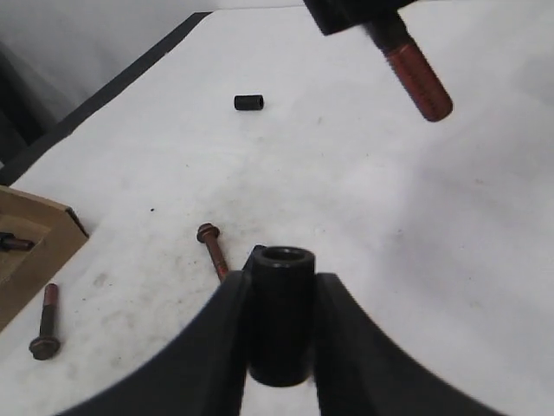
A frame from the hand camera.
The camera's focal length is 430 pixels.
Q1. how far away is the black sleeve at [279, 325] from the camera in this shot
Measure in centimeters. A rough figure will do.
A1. 11 centimeters from the camera.

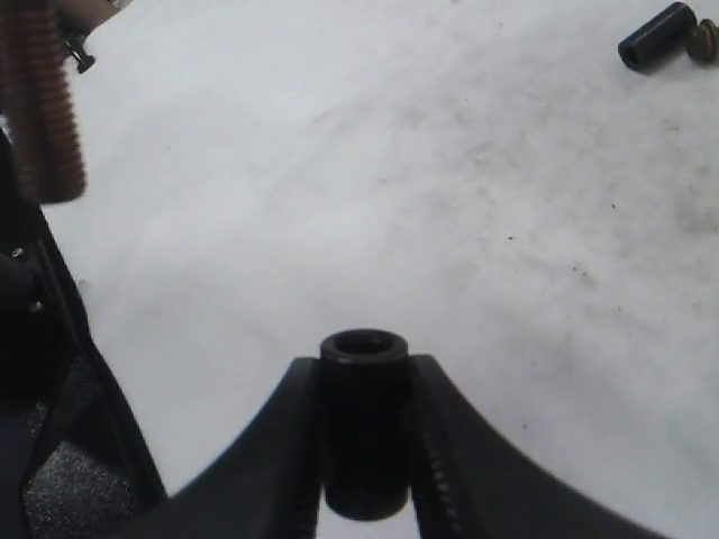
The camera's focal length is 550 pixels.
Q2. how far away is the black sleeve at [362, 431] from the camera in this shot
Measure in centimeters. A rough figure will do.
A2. 10 centimeters from the camera.

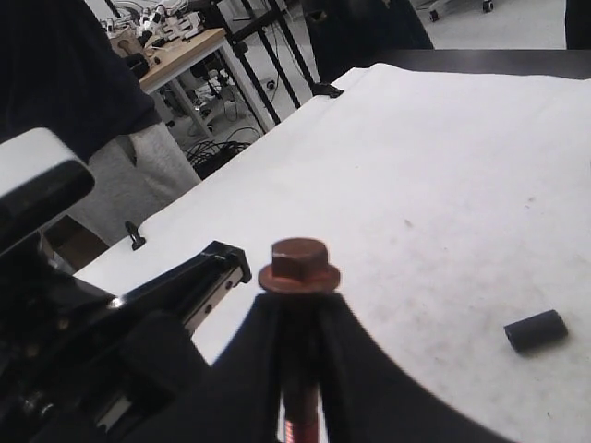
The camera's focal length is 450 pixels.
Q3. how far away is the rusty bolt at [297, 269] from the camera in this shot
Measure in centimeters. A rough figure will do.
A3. 11 centimeters from the camera.

